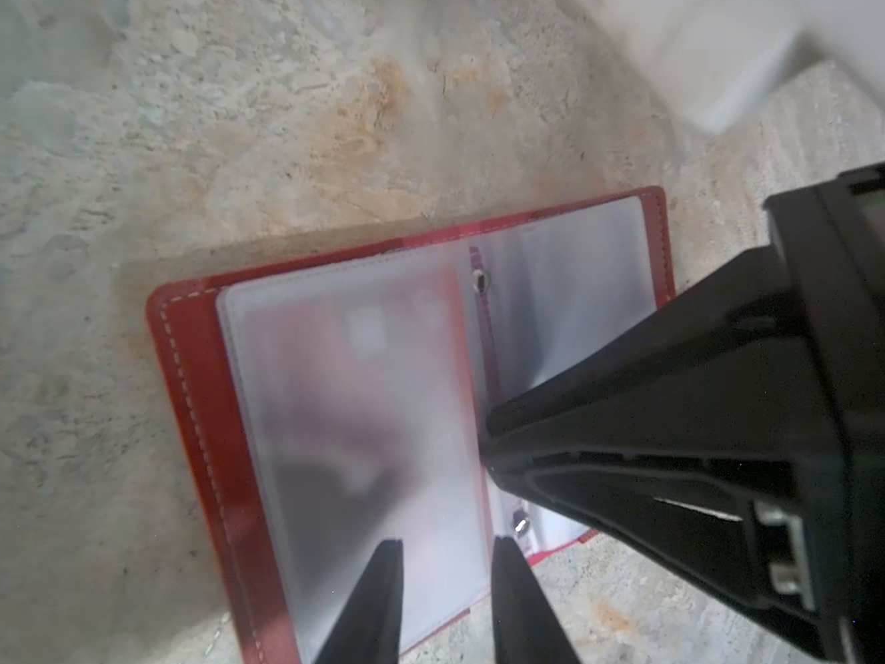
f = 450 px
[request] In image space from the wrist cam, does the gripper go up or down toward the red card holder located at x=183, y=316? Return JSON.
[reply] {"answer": "up"}
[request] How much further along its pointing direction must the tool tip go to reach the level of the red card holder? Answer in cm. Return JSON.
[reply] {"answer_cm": 2.4}
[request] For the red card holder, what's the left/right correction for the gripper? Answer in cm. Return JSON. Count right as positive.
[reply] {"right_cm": -5.6}
